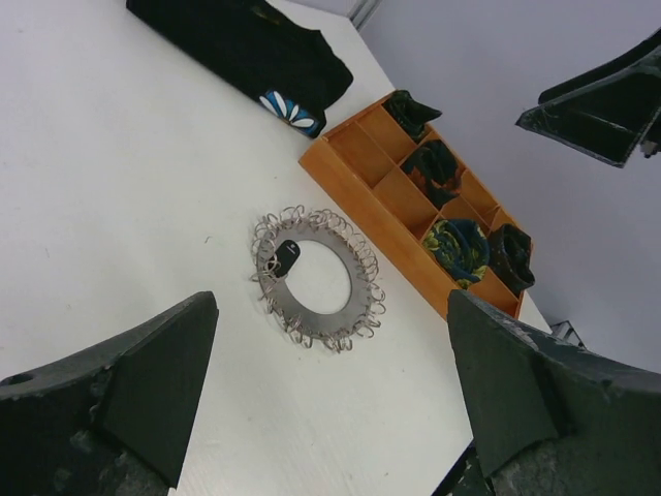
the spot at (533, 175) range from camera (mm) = 693
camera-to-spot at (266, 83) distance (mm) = 489
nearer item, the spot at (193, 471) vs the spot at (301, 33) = spot at (193, 471)
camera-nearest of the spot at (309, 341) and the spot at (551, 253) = spot at (309, 341)
